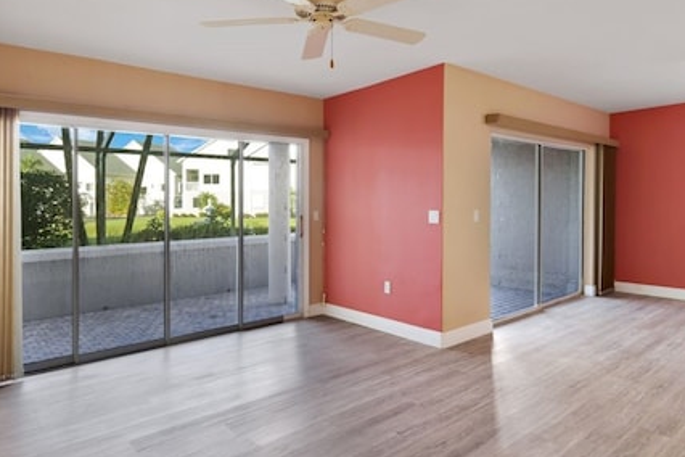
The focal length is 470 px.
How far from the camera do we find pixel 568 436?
2618 mm

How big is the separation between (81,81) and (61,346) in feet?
7.50

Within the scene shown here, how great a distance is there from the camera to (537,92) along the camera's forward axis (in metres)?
5.22

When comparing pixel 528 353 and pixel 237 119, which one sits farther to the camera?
pixel 237 119

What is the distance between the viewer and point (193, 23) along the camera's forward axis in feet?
10.7

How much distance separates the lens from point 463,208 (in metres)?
4.38

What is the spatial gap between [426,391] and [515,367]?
0.89m

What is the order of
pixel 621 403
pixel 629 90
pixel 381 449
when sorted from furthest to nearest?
pixel 629 90 > pixel 621 403 > pixel 381 449

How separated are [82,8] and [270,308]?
341cm

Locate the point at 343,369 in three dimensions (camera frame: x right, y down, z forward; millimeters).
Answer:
(19, 1113, 3765)

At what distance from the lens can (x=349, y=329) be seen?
4.90 m

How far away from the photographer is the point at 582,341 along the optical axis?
432cm

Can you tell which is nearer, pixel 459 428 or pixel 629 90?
pixel 459 428

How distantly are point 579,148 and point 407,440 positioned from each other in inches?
198

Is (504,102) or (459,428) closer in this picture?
(459,428)

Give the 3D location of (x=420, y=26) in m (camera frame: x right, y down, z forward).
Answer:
(0.56, -1.42, 3.25)

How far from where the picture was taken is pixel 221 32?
342cm

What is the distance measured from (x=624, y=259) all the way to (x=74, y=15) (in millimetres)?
6920

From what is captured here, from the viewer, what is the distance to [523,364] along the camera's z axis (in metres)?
3.77

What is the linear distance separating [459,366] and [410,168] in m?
1.85

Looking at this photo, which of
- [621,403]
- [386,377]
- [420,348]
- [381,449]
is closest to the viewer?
[381,449]

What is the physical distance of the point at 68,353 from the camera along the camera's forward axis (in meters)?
4.19

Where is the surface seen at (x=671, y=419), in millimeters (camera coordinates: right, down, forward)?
(2015, 1164, 2782)
